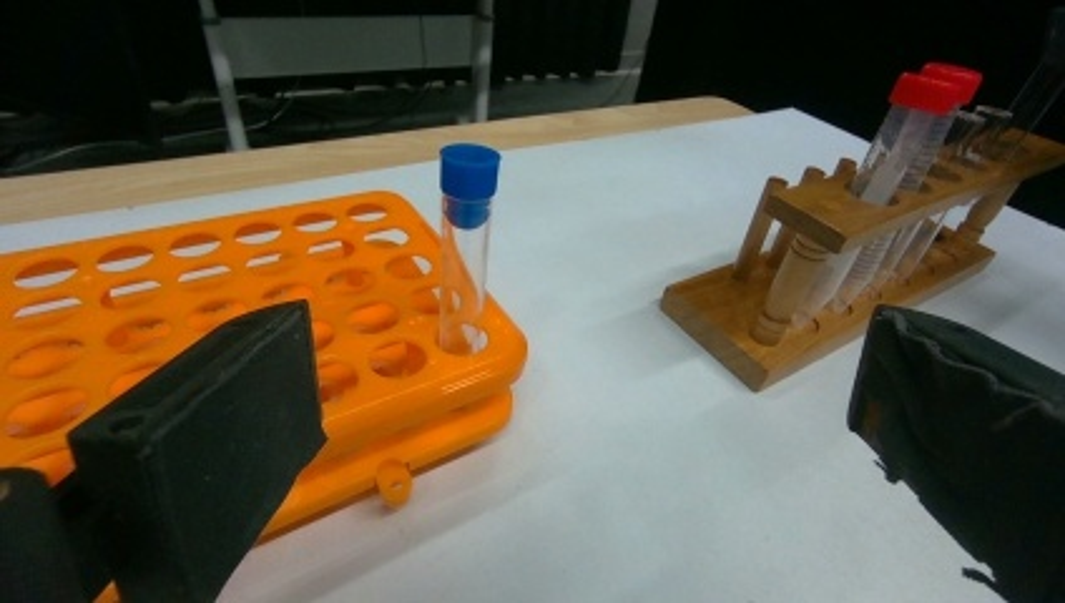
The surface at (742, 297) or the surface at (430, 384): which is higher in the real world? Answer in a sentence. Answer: The surface at (430, 384) is higher.
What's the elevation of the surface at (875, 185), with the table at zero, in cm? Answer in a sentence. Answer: It's 9.1cm up.
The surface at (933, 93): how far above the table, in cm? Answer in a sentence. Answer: Its height is 12.8cm.
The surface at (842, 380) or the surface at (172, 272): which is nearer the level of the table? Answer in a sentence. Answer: It's the surface at (842, 380).
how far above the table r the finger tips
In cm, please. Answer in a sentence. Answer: I'd estimate 10.1cm.
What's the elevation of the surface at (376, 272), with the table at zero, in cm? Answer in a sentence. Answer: It's 4.8cm up.
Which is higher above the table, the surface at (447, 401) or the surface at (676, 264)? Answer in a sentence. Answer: The surface at (447, 401) is higher.
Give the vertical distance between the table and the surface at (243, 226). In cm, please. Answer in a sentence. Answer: It's 4.7cm up.
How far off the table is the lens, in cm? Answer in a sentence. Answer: It's 17.8cm up.
